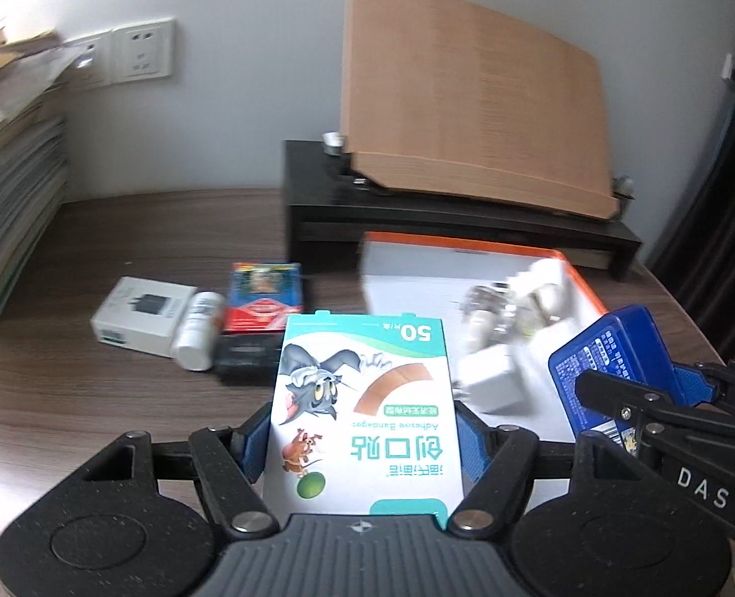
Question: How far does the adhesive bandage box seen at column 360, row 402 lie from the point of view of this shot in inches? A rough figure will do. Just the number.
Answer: 5

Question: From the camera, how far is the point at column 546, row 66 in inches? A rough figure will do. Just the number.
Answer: 16

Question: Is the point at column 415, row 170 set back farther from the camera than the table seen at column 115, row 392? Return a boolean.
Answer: true

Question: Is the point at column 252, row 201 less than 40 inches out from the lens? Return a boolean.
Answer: true

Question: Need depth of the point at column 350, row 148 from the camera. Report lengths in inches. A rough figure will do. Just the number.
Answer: 14

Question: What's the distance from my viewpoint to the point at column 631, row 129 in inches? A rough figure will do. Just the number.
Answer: 22

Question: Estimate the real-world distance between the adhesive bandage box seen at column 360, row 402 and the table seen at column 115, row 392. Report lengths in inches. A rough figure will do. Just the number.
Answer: 8

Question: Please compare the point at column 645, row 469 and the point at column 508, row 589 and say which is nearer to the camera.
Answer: point at column 508, row 589

